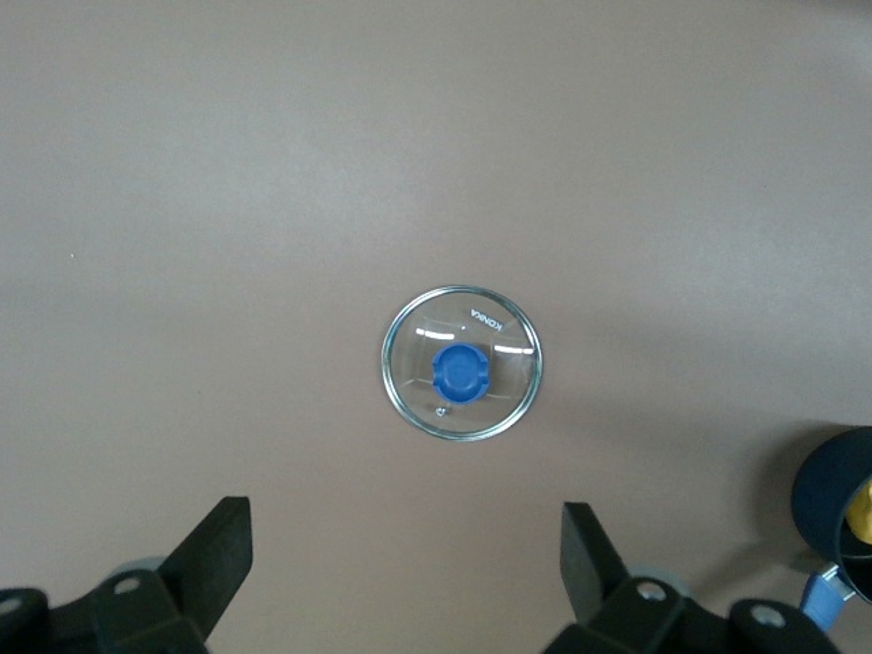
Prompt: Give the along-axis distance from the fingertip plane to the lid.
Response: 36.1 centimeters

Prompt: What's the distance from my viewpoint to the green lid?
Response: not found

